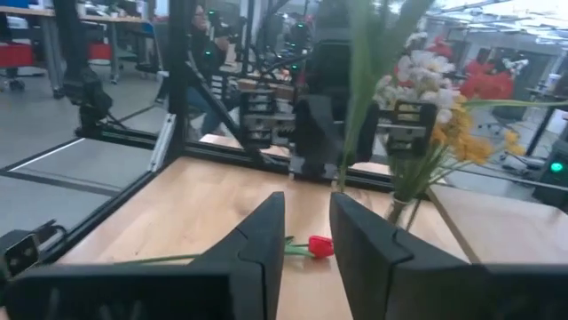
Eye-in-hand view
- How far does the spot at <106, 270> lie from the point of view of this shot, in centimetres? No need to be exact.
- 4 cm
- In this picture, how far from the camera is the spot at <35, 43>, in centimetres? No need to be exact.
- 314 cm
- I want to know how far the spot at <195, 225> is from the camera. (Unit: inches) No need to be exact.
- 20 in
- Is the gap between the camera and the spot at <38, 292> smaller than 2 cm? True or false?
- False
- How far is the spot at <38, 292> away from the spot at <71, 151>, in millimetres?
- 2841 mm
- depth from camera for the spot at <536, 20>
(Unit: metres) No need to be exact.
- 3.21 m
